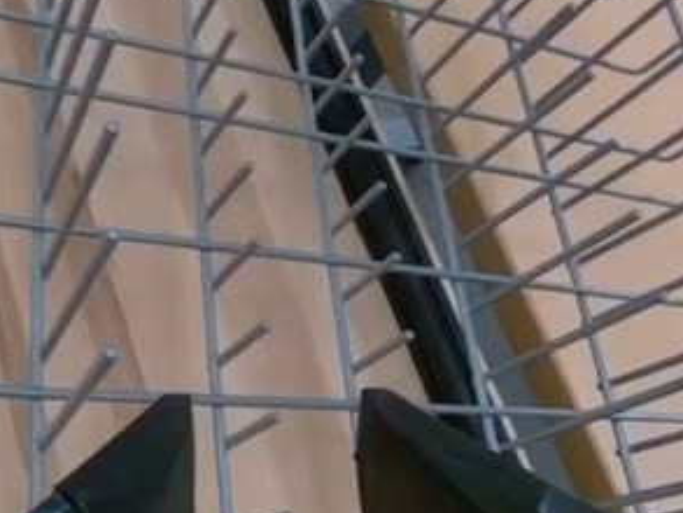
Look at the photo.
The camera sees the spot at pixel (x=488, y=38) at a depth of 52.2cm.
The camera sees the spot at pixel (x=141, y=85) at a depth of 37.0cm.
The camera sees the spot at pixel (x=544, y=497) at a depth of 7.6cm.
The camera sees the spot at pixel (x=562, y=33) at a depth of 56.3cm.
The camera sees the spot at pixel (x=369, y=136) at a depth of 42.2cm.
